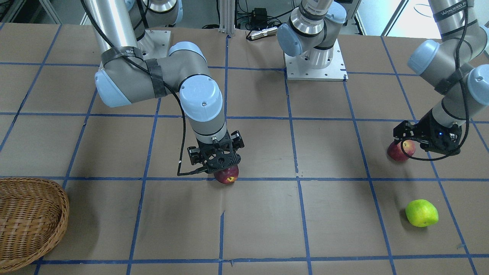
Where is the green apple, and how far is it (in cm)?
(420, 213), 75.8 cm
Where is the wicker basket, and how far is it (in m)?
(34, 212), 0.758 m
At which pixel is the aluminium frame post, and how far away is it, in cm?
(227, 7), 108.6 cm
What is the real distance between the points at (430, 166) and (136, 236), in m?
0.969
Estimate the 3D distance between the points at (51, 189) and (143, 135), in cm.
30.0
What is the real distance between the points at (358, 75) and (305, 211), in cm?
63.6
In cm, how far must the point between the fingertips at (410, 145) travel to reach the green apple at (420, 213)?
20.4
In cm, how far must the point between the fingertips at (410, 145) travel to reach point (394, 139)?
5.9
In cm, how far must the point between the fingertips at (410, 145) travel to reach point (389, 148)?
9.7
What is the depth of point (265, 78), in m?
1.080
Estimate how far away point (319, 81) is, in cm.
108.5
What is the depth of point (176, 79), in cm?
53.9
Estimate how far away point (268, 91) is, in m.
1.039
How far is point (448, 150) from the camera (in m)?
0.641
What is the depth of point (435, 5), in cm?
64.7
